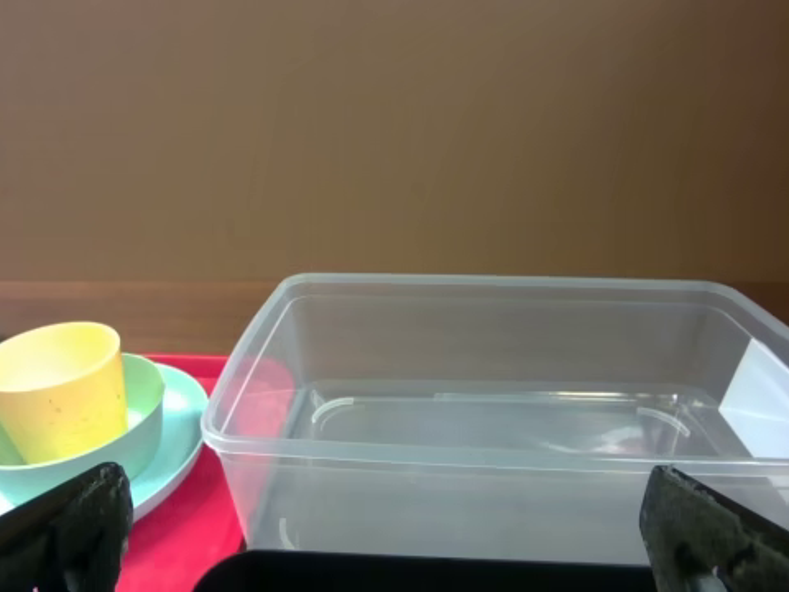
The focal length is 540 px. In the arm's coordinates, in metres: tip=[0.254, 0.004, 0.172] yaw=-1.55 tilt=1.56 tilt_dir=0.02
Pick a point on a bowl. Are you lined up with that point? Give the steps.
Bowl: at (20, 477)
Spot straight below the gripper: below the image
Offset right in the image ~ -0.201 m
Offset up in the image ~ 0.145 m
Image right, in the arm's axes = (cos(yaw), sin(yaw)) = (cos(-1.55), sin(-1.55)) = (0.021, -1.000)
Image up, in the arm's axes = (-sin(yaw), cos(yaw)) = (1.000, 0.021)
Move = offset right * image right + offset up * image up = -0.201 * (0.021, -1.000) + 0.145 * (1.000, 0.021) = (0.141, 0.204) m
Target = tip + move = (0.254, 0.004) + (0.141, 0.204) = (0.395, 0.208) m
Distance to move = sqrt(0.141**2 + 0.204**2) = 0.248 m
Lined up (within 0.02 m)? 0.248 >= 0.02, so no
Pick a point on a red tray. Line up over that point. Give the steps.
Red tray: at (184, 536)
Spot straight below the gripper: below the image
Offset right in the image ~ -0.118 m
Offset up in the image ~ 0.145 m
Image right, in the arm's axes = (cos(yaw), sin(yaw)) = (cos(-1.55), sin(-1.55)) = (0.021, -1.000)
Image up, in the arm's axes = (-sin(yaw), cos(yaw)) = (1.000, 0.021)
Move = offset right * image right + offset up * image up = -0.118 * (0.021, -1.000) + 0.145 * (1.000, 0.021) = (0.143, 0.121) m
Target = tip + move = (0.254, 0.004) + (0.143, 0.121) = (0.397, 0.125) m
Distance to move = sqrt(0.143**2 + 0.121**2) = 0.187 m
Lined up before moving (within 0.02 m)? 0.187 >= 0.02, so no
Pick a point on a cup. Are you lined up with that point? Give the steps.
Cup: at (56, 400)
Spot straight below the gripper: below the image
Offset right in the image ~ -0.184 m
Offset up in the image ~ 0.167 m
Image right, in the arm's axes = (cos(yaw), sin(yaw)) = (cos(-1.55), sin(-1.55)) = (0.021, -1.000)
Image up, in the arm's axes = (-sin(yaw), cos(yaw)) = (1.000, 0.021)
Move = offset right * image right + offset up * image up = -0.184 * (0.021, -1.000) + 0.167 * (1.000, 0.021) = (0.163, 0.188) m
Target = tip + move = (0.254, 0.004) + (0.163, 0.188) = (0.417, 0.192) m
Distance to move = sqrt(0.163**2 + 0.188**2) = 0.249 m
Lined up (within 0.02 m)? 0.249 >= 0.02, so no
